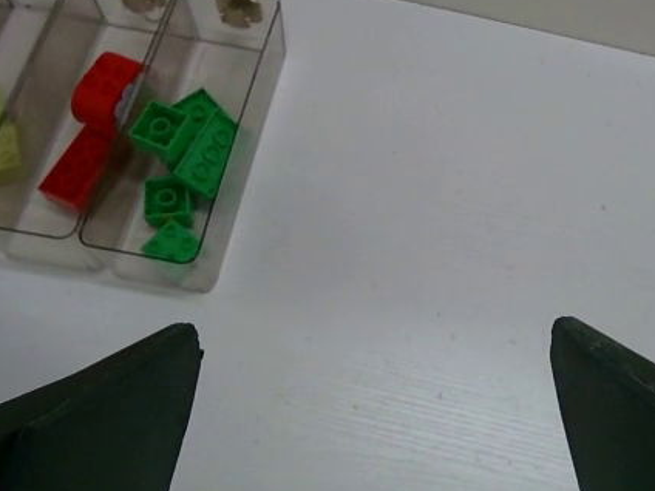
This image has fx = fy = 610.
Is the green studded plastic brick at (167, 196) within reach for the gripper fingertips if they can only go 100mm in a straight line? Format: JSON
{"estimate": false}
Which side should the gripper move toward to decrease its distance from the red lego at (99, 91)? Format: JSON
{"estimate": "left"}
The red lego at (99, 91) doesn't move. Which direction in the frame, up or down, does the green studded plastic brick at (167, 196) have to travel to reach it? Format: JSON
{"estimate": "up"}
